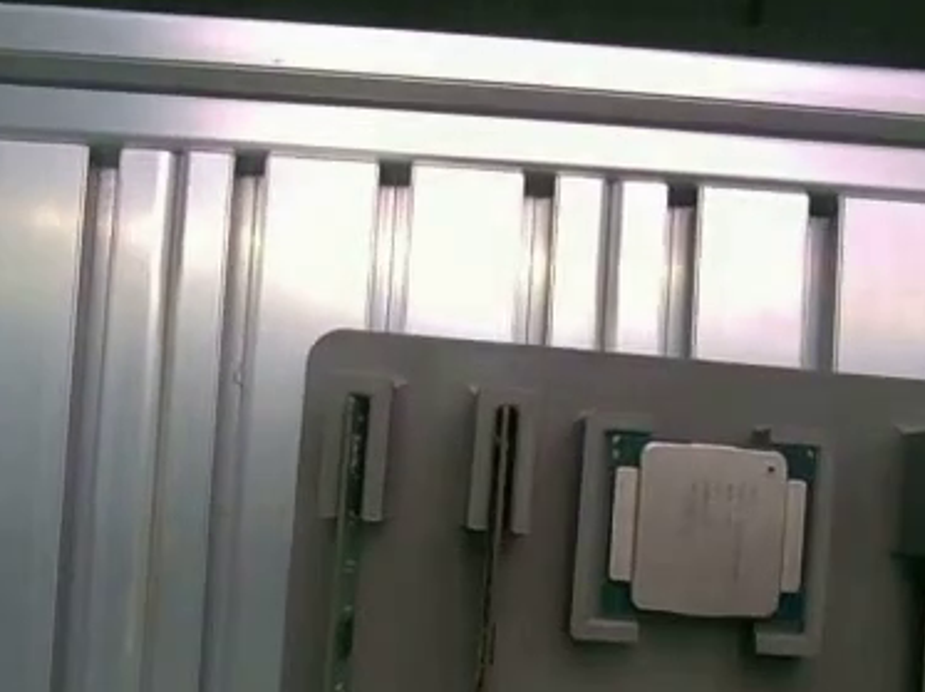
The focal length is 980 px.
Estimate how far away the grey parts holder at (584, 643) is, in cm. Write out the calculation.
Real size ≈ 16.9 cm
Endpoints: (285, 618), (920, 672)
Size in the image = √((920 − 285)² + (672 − 618)²) = 637 px
Distance from the camera = focal length × real size / size in the image = 980 × 16.9 / 637 = 26.0 cm
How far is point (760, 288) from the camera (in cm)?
26.9
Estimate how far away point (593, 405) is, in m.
0.260
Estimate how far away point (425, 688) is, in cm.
25.4
